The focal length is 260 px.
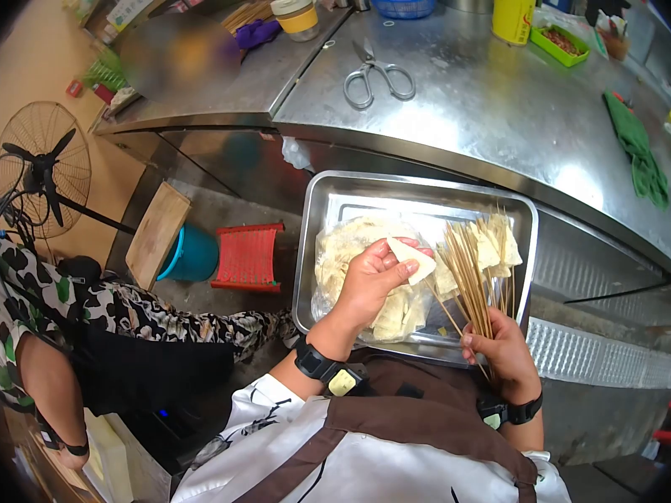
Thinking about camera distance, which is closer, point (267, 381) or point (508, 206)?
point (267, 381)

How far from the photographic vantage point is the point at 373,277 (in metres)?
0.291

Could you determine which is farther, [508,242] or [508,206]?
[508,206]

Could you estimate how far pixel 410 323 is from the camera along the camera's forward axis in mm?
404

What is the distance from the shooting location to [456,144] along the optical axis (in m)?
0.299

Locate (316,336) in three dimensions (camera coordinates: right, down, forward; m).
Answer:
(-0.024, 0.106, 0.309)

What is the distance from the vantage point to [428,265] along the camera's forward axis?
0.300 metres

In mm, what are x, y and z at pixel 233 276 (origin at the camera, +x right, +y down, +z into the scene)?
(-385, 97, 921)

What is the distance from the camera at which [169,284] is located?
1469 millimetres

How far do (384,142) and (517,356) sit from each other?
1.520ft

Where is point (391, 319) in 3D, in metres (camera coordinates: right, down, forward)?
(0.095, 0.115, 0.420)

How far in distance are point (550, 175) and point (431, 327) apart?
319mm

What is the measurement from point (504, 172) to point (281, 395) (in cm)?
48.9

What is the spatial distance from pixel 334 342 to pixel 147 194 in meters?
1.814

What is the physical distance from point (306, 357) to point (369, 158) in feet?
1.384

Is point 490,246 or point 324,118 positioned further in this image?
point 324,118

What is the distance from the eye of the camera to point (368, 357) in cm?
38.4

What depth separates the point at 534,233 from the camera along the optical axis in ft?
1.031

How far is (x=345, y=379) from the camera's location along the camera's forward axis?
288 millimetres

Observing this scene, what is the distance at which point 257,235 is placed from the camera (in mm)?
922

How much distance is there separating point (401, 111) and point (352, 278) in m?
0.252
